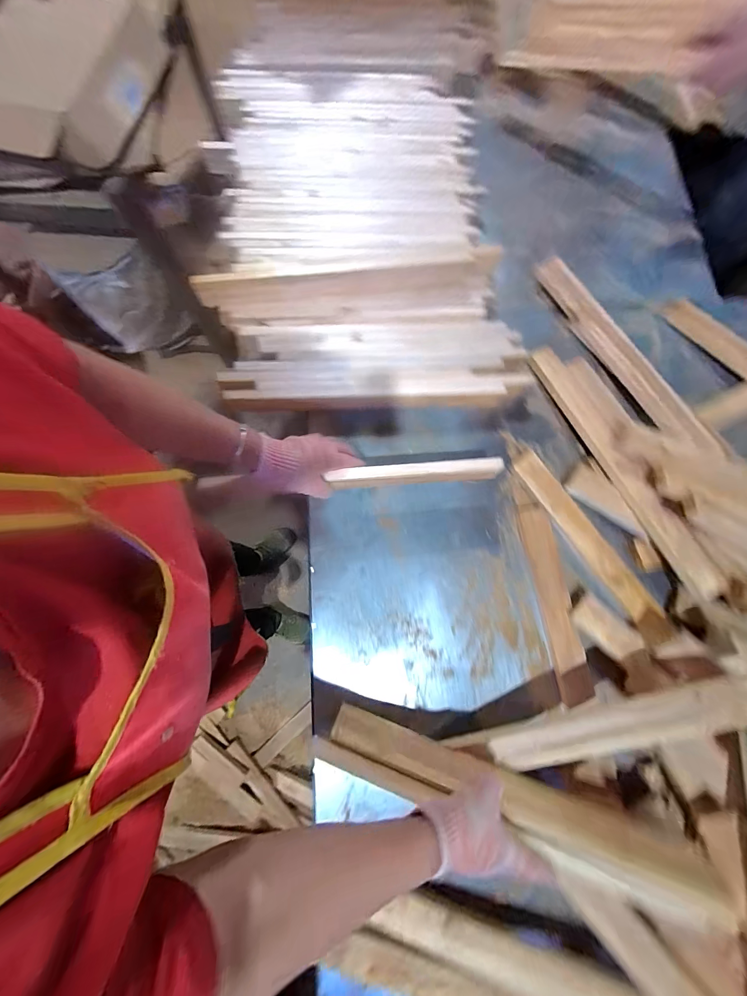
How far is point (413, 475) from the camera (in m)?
0.526
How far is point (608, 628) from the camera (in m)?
0.529
